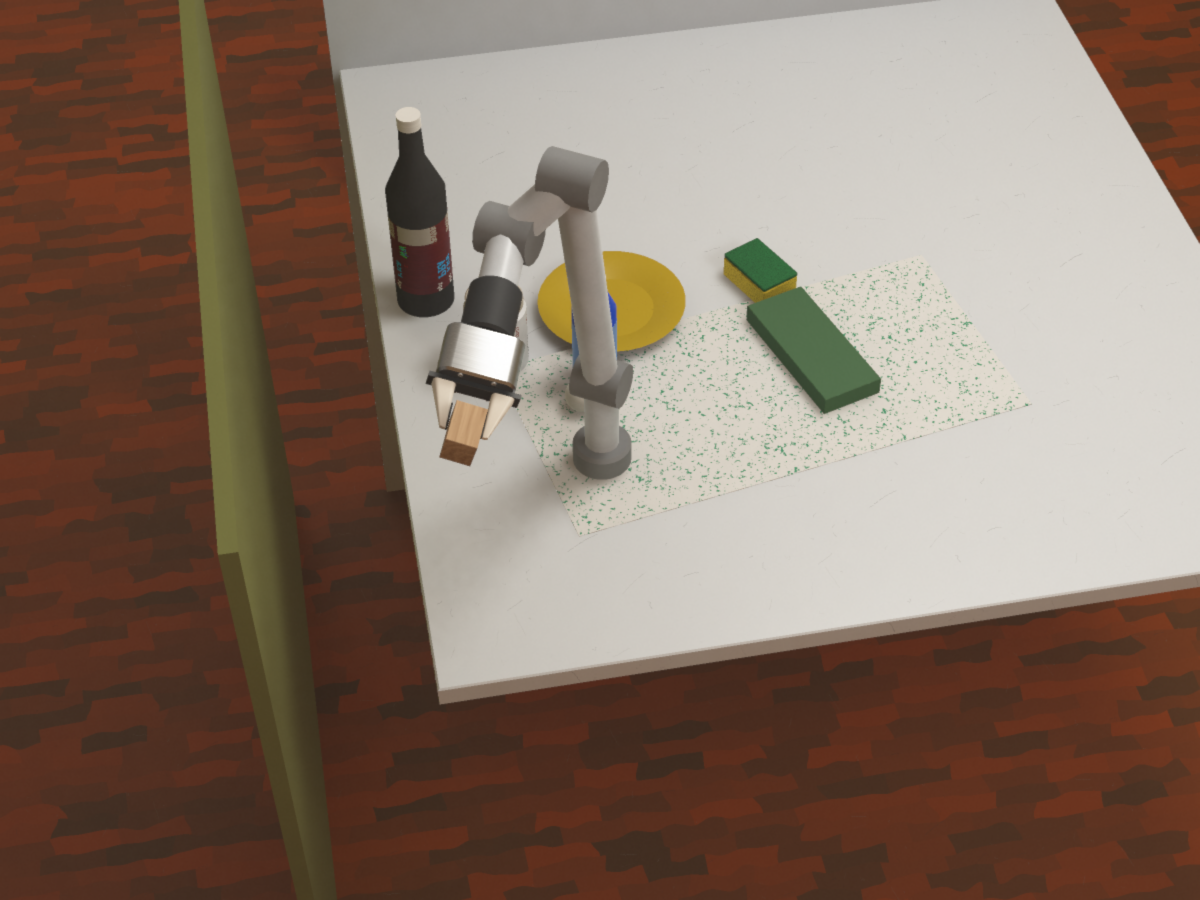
point x=639, y=334 z distance from camera ... 2.57 meters.
nearer the camera, point x=1184, y=737 or the box @ x=813, y=350 ... The box @ x=813, y=350.
lens-to-sponge @ x=758, y=271 distance ... 2.61 meters.
depth excess of point x=511, y=880 over point x=430, y=250 ... 0.58 meters.
the box @ x=813, y=350 distance from point x=677, y=281 ... 0.22 meters.
sensor-to-point x=677, y=281 distance ... 2.63 meters.
